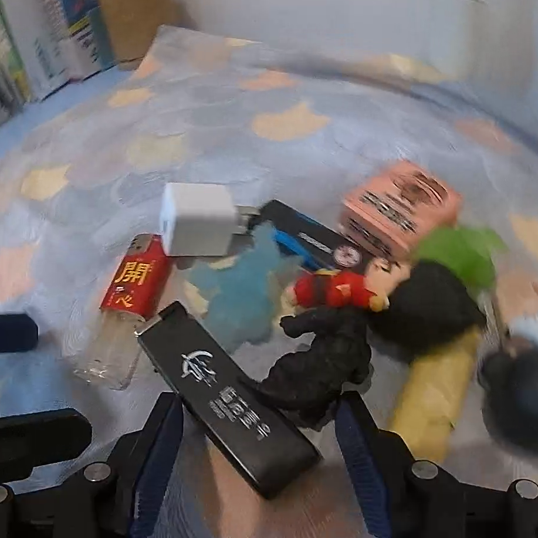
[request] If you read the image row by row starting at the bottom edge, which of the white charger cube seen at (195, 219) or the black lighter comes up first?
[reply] the black lighter
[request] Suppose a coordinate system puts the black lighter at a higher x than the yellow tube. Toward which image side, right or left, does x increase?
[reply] left
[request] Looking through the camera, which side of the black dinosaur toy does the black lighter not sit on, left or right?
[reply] right
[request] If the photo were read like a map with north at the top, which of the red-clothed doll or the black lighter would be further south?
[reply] the black lighter
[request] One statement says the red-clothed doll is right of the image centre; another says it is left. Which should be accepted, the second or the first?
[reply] the first
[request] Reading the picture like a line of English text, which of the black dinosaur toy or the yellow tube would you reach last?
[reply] the yellow tube
